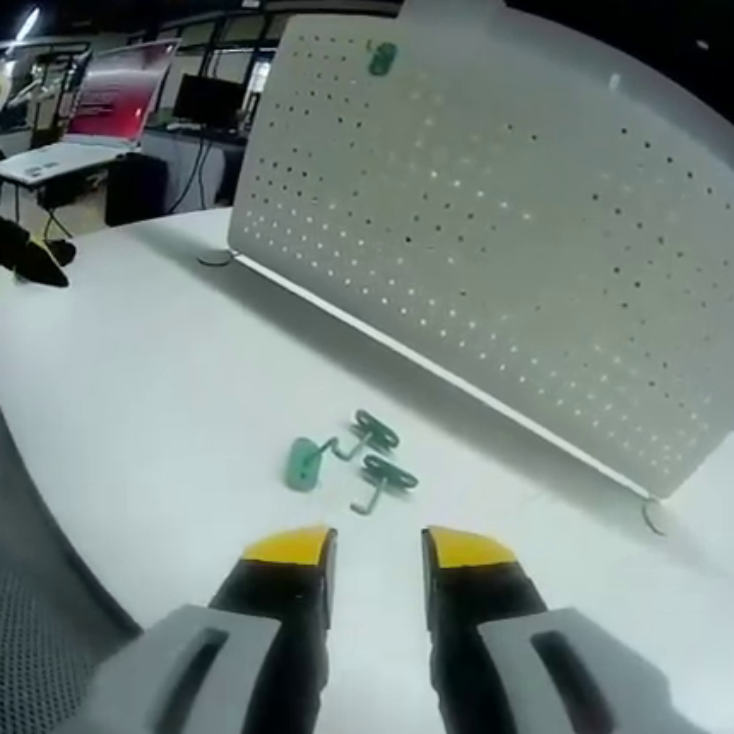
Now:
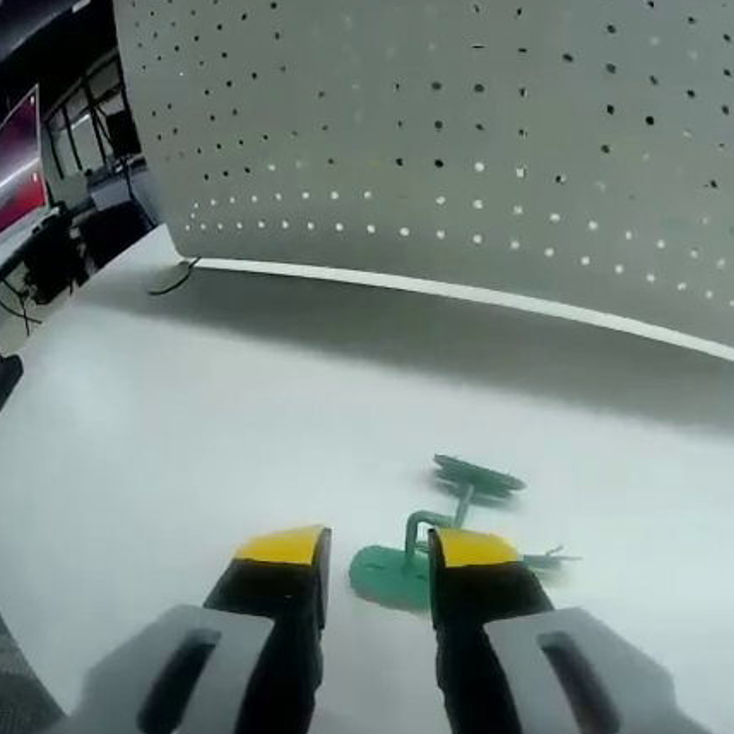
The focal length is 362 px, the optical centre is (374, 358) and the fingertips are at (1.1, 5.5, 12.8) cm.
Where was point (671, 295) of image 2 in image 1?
[553, 407]
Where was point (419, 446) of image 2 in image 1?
[362, 441]
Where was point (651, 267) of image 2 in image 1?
[543, 385]
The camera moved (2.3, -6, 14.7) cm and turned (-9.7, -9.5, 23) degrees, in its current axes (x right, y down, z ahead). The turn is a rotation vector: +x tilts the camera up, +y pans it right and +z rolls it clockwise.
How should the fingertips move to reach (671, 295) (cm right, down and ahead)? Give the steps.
In image 1: (553, 407)
Lens distortion: too large to triangulate
Depth ~ 18.7 cm
Right of the camera ~ 20.8 cm
Down from the camera ~ -4.4 cm
From the fingertips = (right, down, depth) - fingertips = (20.8, -4.4, 18.7) - (1.1, 5.5, 12.8) = (19.7, -9.9, 5.9) cm
Would the fingertips close on that exact spot? no
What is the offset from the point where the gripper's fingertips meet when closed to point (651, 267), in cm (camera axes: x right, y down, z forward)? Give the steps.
In image 1: (543, 385)
Lens distortion: too large to triangulate
Depth ~ 18.4 cm
Right of the camera ~ 18.5 cm
Down from the camera ~ -6.0 cm
From the fingertips = (right, down, depth) - fingertips = (18.5, -6.0, 18.4) - (1.1, 5.5, 12.8) = (17.4, -11.5, 5.6) cm
Would the fingertips close on that exact spot? no
